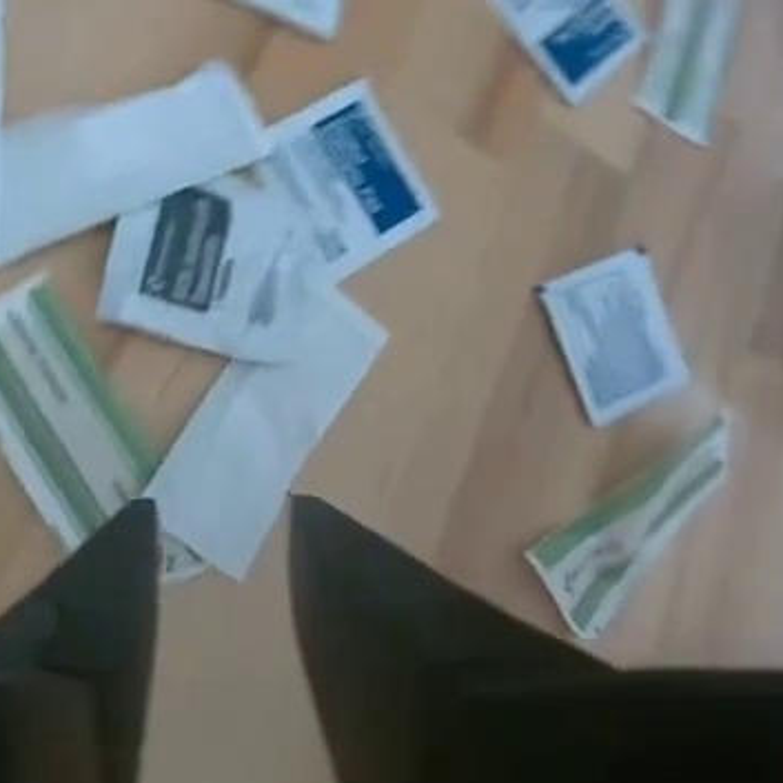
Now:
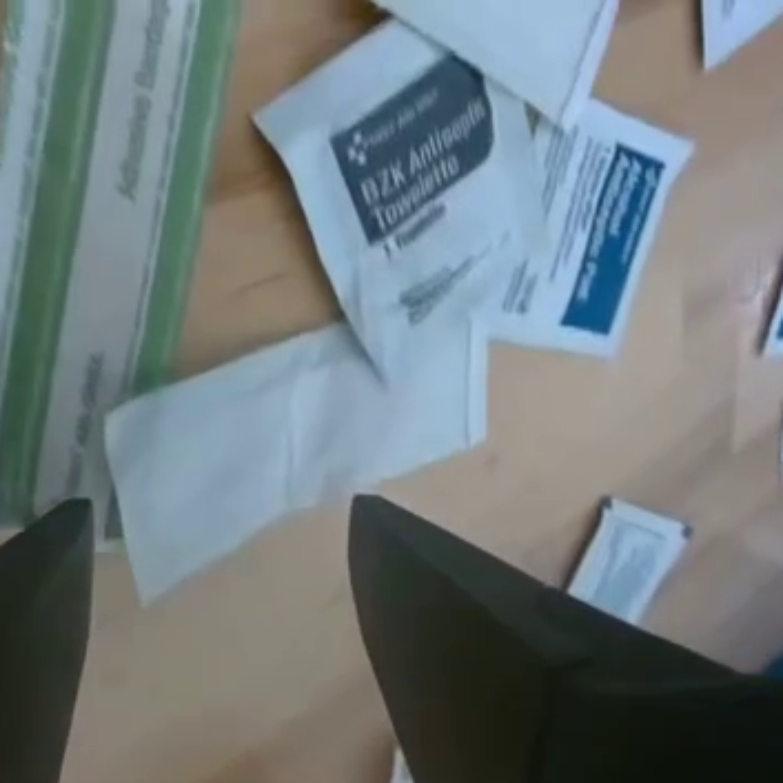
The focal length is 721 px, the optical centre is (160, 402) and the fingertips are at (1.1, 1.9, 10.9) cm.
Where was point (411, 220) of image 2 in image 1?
[216, 283]
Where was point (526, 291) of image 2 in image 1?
[335, 240]
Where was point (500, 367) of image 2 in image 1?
[359, 291]
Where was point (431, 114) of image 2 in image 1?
[177, 232]
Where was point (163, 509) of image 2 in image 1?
[210, 523]
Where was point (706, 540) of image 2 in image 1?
[677, 235]
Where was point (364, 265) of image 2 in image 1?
[212, 325]
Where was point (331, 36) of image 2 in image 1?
[98, 252]
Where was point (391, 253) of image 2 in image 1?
[221, 306]
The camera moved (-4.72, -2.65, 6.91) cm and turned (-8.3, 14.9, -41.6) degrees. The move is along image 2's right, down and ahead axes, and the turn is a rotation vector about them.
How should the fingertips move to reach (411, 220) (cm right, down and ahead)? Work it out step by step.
Same point in image 1: (216, 283)
Lens distortion: small
With the camera's turn undone = (216, 283) rotated by (8.3, -14.9, 41.6) degrees = (147, 185)
Disparity in x = 147 − 411 = -264 px
Pixels from centre = 147 − 160 = -13 px
Depth = (focal length × move right − pixels from centre × move ahead) / disparity = (721 × (-4.72) − (-13) × 6.91) / (-264) = (-3403.12 − (-89.83)) / (-264) = -3313.29 / (-264) = 12.6 cm
Right of the camera = (x − centre x) × depth / focal length = (411 − 160) × 12.6 / 721 = 4.4 cm
Down from the camera = (y − centre y) × depth / focal length = (220 − 402) × 12.6 / 721 = -3.2 cm
From the fingertips = (right, down, depth) − fingertips = (4.4, -3.2, 12.6) − (1.1, 1.9, 10.9) = (3.3, -5.1, 1.7) cm
If I closed now, would that point be between the fingertips? no
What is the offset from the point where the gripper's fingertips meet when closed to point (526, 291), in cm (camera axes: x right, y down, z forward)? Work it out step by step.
Same point in image 1: (335, 240)
Lens distortion: small
With the camera's turn undone = (335, 240) rotated by (8.3, -14.9, 41.6) degrees = (260, 238)
Disparity in x = 260 − 526 = -266 px
Pixels from centre = 260 − 160 = 100 px
Depth = (focal length × move right − pixels from centre × move ahead) / disparity = (721 × (-4.72) − 100 × 6.91) / (-266) = (-3403.12 − 691) / (-266) = -4094.12 / (-266) = 15.4 cm
Right of the camera = (x − centre x) × depth / focal length = (526 − 160) × 15.4 / 721 = 7.8 cm
Down from the camera = (y − centre y) × depth / focal length = (291 − 402) × 15.4 / 721 = -2.4 cm
From the fingertips = (right, down, depth) − fingertips = (7.8, -2.4, 15.4) − (1.1, 1.9, 10.9) = (6.7, -4.3, 4.5) cm
If I closed now, would that point be between the fingertips? no
